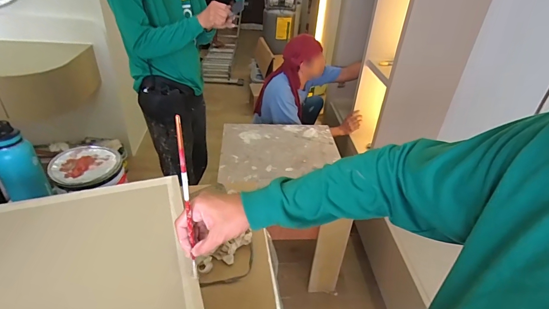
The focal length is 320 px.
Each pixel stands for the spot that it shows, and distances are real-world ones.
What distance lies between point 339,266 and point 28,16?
215.3 cm

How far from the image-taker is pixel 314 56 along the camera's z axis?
1.730 metres

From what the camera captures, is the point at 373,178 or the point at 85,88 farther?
the point at 85,88

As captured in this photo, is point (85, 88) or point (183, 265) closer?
point (183, 265)

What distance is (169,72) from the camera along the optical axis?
1317 millimetres

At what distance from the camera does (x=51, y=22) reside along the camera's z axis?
6.017 feet

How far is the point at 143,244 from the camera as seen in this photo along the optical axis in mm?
658

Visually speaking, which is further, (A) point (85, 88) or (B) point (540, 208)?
(A) point (85, 88)

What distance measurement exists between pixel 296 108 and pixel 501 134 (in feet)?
5.025

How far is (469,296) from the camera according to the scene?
0.301 m

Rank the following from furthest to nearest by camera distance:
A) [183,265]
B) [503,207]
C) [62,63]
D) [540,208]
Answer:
[62,63], [183,265], [503,207], [540,208]

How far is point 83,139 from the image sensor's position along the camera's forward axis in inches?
90.59

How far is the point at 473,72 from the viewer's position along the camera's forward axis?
1.452 meters

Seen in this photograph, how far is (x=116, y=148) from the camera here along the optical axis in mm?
2183

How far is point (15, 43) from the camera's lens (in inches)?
71.93

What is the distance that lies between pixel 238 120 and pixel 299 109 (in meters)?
1.138

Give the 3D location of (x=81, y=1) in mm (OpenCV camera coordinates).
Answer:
(-1086, -859, 1817)

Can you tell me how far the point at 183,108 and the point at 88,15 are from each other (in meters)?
1.000

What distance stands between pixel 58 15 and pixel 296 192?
6.616ft

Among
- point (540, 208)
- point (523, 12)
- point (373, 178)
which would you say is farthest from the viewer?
point (523, 12)

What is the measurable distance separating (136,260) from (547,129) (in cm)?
66.0

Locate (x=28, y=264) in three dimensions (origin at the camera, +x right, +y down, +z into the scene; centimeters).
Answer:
(-43.0, 19.2, 56.6)

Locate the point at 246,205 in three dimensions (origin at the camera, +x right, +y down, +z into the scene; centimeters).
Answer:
(-4.2, 7.6, 48.4)
